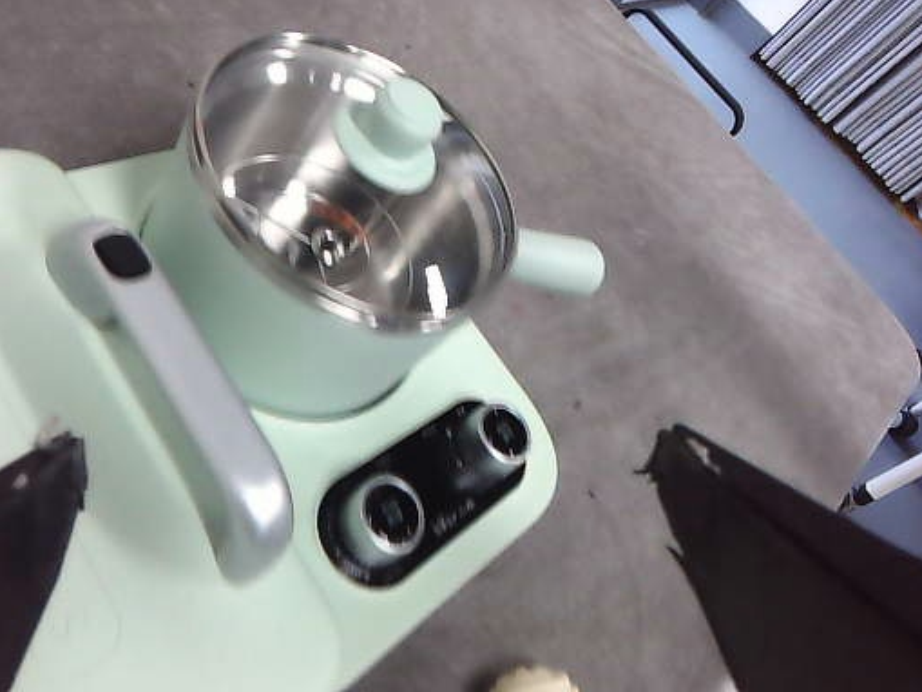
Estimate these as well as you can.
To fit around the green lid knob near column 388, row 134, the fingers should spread 44 mm.
